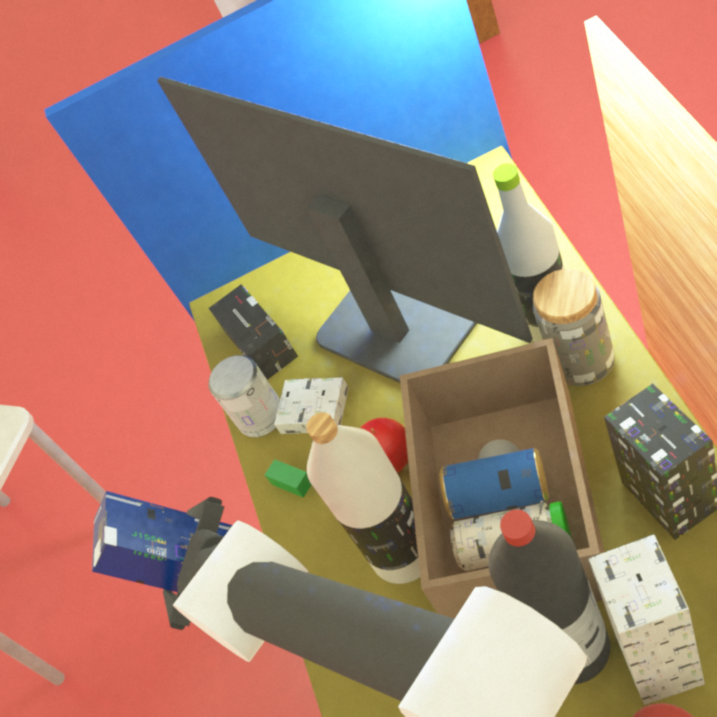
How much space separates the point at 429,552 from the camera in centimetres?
125.0

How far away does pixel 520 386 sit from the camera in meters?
1.406

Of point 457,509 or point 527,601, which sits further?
point 457,509

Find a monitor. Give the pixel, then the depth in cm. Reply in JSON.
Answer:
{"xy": [365, 226], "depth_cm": 138.9}

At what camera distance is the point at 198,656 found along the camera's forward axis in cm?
225.1

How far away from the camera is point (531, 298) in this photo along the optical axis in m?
1.410

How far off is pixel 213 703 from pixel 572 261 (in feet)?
3.956

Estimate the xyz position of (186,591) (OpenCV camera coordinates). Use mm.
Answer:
(-148, 201, 925)

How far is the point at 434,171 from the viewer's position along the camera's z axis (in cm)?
117.8

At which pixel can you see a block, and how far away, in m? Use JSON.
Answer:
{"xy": [288, 478], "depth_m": 1.464}

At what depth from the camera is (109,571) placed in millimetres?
1143

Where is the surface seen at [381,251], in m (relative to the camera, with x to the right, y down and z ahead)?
(0.030, -0.142, 1.420)

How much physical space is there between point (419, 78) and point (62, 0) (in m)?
2.898

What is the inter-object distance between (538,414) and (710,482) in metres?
0.272

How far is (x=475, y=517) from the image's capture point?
1.366 metres

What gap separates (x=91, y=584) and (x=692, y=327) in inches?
56.56

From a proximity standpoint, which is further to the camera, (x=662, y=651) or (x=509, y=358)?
(x=509, y=358)

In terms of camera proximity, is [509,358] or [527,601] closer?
[527,601]

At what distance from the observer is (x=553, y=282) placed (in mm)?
1351
